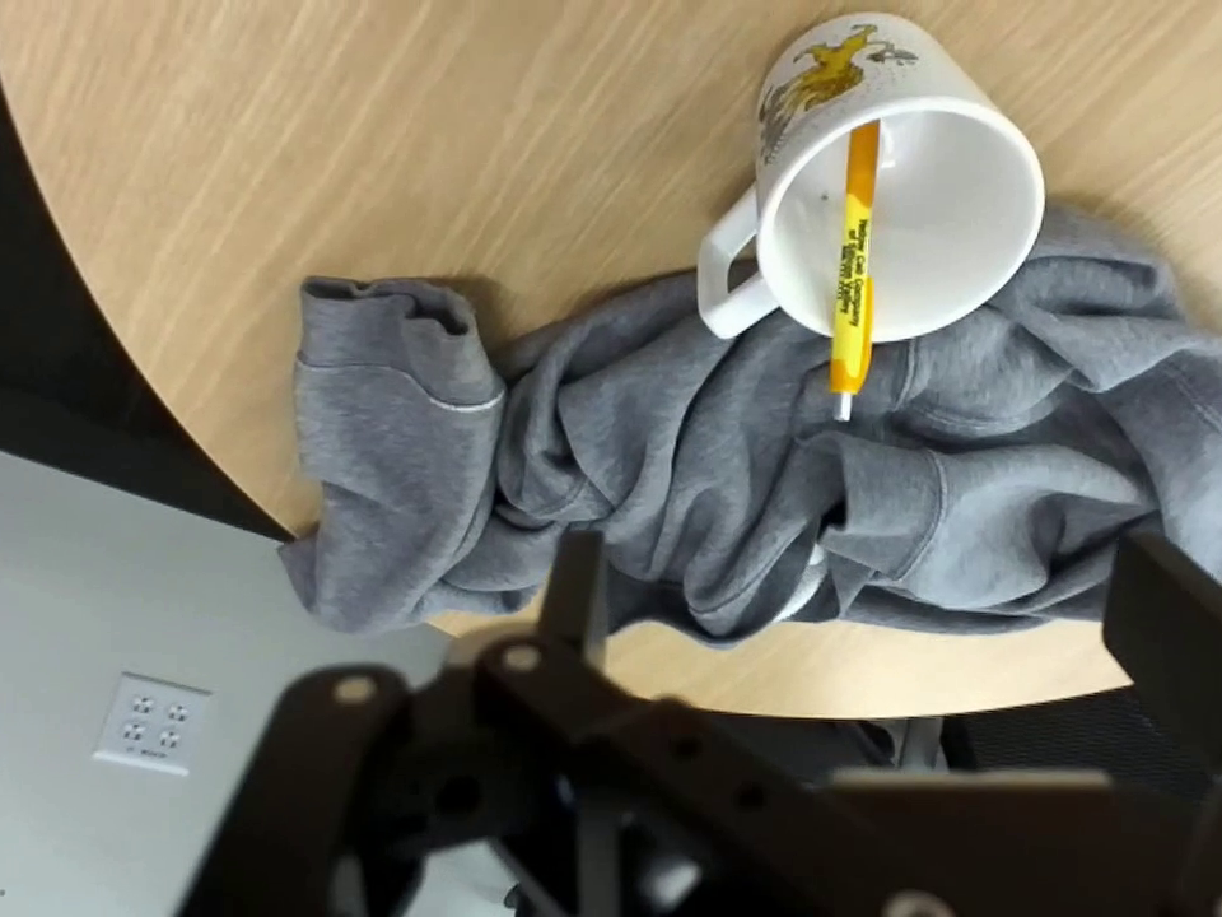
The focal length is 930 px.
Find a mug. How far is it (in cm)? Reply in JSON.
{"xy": [957, 210], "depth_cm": 33.4}
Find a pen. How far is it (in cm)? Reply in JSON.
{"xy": [853, 269], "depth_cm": 31.3}
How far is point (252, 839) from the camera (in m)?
0.086
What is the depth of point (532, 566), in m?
0.489
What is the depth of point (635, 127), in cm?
36.6
